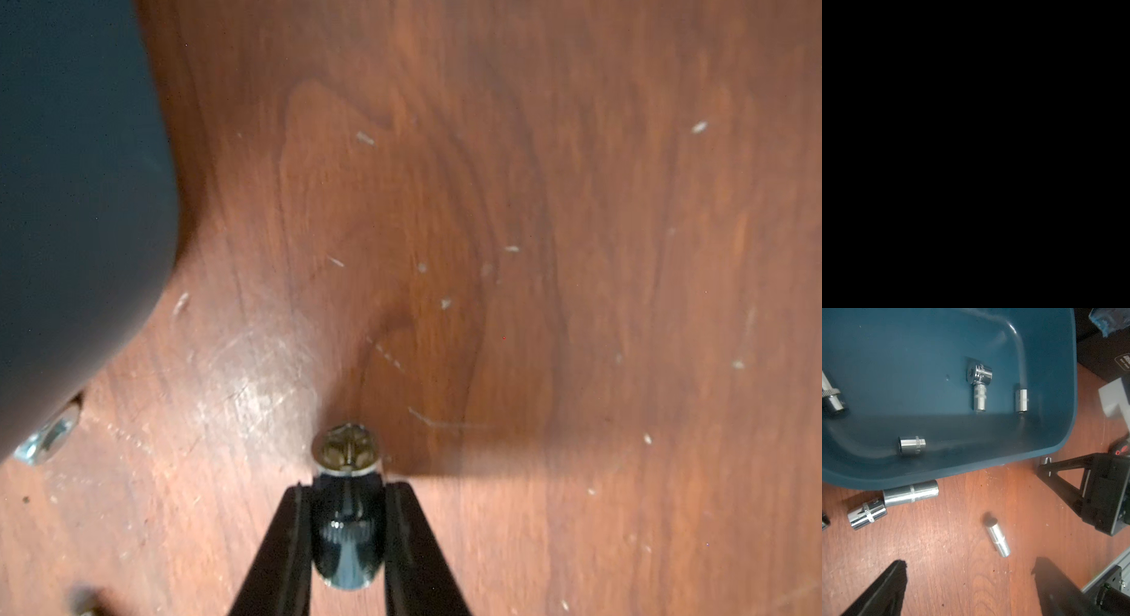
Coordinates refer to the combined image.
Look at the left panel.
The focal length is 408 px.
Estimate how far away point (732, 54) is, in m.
0.072
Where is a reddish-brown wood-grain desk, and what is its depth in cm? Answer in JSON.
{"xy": [606, 173], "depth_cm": 7.9}
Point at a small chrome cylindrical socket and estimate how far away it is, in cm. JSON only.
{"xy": [347, 455], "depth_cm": 9.1}
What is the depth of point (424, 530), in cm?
7.8
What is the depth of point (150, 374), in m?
0.102
